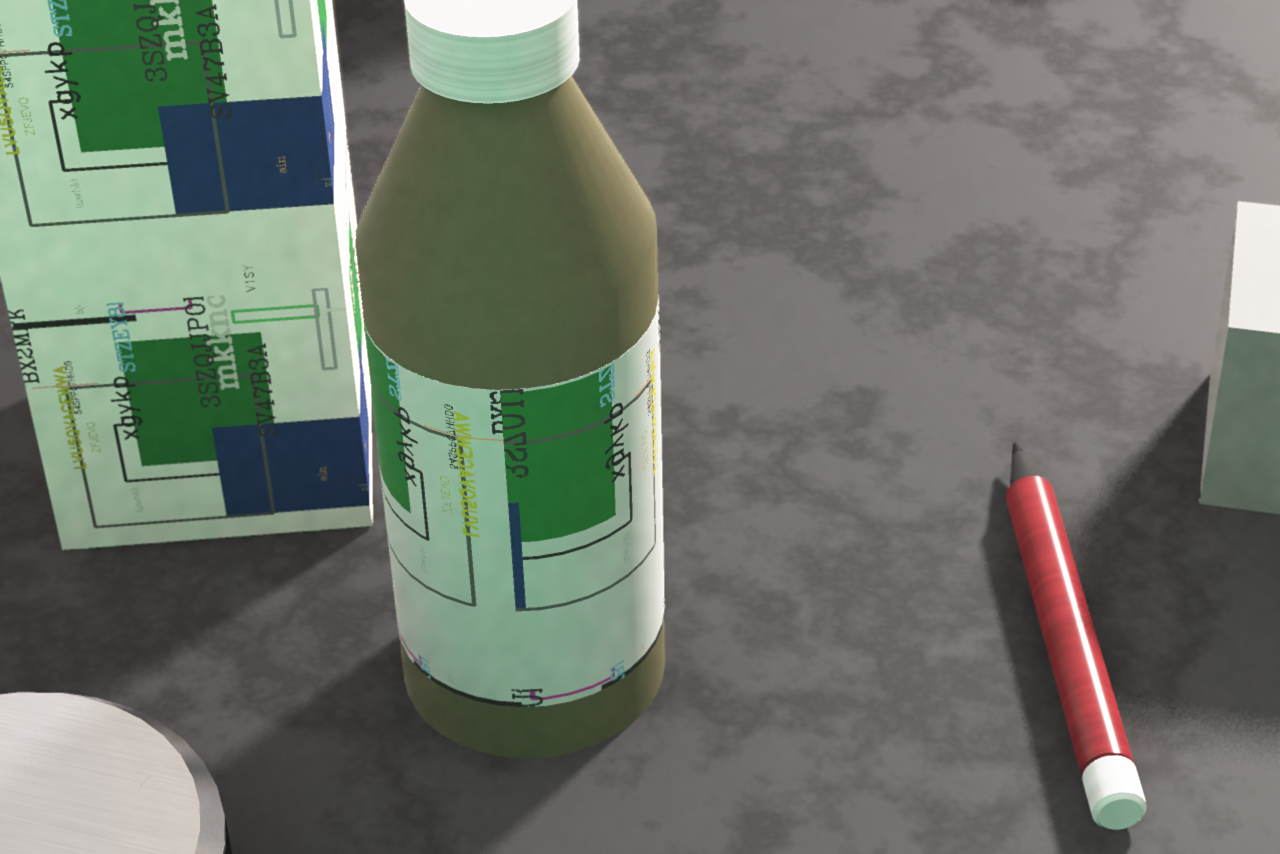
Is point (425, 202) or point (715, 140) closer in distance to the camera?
point (425, 202)

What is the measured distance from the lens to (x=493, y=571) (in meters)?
0.466

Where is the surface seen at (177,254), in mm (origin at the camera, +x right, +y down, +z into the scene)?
(-97, -36, 503)

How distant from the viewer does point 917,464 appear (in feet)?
1.868

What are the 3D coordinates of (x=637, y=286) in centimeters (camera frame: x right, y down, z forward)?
(0.0, -2.6, 44.1)

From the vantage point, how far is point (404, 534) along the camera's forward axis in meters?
0.474

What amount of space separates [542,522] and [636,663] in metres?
0.052

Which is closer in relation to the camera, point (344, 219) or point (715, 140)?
point (344, 219)

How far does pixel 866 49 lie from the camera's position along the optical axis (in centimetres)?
72.2

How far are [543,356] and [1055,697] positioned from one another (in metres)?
0.147

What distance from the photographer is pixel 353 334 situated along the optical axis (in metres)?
0.535

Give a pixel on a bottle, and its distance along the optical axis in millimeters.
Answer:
(515, 389), 437 millimeters

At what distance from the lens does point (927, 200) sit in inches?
25.89

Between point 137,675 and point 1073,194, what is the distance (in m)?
0.291

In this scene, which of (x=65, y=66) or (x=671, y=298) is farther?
(x=671, y=298)

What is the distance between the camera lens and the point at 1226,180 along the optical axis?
2.173 ft

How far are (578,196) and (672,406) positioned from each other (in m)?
0.166

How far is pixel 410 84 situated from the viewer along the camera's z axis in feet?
2.334
